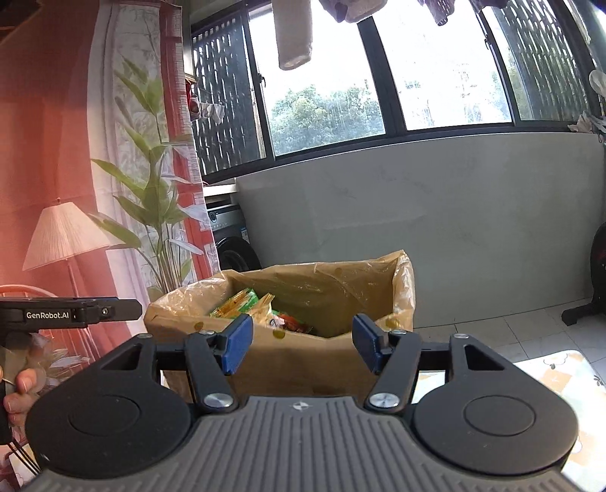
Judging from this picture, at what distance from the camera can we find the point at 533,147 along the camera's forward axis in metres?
1.02

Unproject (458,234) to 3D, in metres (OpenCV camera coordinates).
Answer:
(0.793, -0.077, 1.277)

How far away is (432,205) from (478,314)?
2.223 ft

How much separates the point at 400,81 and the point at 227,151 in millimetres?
1178

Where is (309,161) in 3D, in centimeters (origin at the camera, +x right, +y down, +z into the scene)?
(4.4, -46.1, 142.7)

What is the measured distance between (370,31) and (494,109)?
0.84m

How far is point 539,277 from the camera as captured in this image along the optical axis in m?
1.16

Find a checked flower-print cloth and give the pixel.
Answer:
(561, 371)

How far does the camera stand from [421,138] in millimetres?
1325

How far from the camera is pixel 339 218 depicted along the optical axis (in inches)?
56.91

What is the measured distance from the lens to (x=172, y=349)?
85 mm

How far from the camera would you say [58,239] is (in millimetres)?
445

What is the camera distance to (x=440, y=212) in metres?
1.28

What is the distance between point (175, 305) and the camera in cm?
34.9

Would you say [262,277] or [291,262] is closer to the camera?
[262,277]

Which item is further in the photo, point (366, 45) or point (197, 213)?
point (366, 45)

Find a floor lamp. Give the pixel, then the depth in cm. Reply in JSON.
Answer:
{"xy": [64, 238], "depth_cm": 45.9}

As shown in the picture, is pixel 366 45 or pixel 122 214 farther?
pixel 366 45

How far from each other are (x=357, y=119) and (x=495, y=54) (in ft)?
3.22
